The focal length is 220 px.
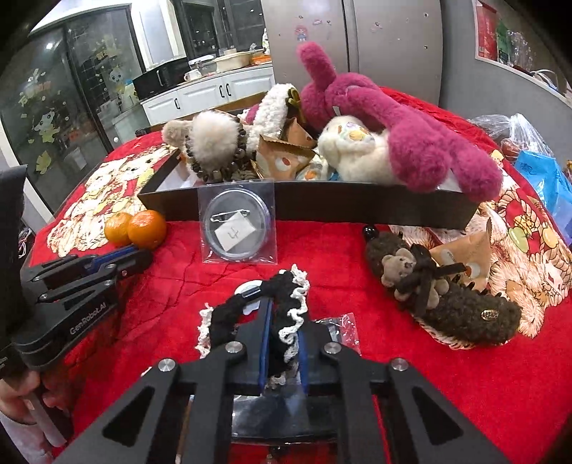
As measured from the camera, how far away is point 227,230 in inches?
6.28

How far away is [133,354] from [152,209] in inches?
5.55

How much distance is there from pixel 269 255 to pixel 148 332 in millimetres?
110

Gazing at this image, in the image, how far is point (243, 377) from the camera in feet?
0.215

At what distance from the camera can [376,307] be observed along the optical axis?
0.124 meters

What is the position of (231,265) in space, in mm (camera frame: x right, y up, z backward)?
(-37, -14, -162)

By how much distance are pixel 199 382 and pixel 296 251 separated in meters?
0.117

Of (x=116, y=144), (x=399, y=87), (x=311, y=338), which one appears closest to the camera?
(x=311, y=338)

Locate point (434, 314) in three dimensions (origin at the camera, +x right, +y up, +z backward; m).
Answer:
(0.085, -0.037, -0.096)

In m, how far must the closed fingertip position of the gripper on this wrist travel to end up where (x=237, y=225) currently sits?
0.068

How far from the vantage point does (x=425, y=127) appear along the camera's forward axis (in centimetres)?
9.6

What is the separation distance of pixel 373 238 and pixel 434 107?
43.3cm

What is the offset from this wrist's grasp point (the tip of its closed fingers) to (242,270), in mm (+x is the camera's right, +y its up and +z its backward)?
(-30, 19, -29)

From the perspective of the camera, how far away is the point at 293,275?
122 mm

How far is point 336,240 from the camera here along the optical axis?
16.1 cm

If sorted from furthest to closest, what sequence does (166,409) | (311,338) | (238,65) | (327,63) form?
(238,65)
(327,63)
(311,338)
(166,409)

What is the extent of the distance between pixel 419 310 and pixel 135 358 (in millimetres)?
186

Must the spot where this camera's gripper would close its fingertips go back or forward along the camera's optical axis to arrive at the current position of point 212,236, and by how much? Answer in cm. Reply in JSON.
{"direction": "forward", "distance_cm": 3.5}

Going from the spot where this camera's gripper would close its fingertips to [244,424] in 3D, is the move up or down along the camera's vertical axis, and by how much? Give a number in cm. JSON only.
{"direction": "down", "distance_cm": 5.5}

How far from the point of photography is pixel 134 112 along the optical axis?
1.525 metres

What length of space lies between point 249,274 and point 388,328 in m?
0.100

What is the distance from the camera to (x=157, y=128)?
525 millimetres

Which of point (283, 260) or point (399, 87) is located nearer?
point (283, 260)

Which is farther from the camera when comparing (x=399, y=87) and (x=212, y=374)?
(x=399, y=87)

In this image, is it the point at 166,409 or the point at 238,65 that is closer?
the point at 166,409

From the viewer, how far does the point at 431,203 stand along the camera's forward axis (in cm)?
13.6

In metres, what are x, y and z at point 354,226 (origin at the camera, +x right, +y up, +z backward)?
(0.057, 0.016, -0.166)
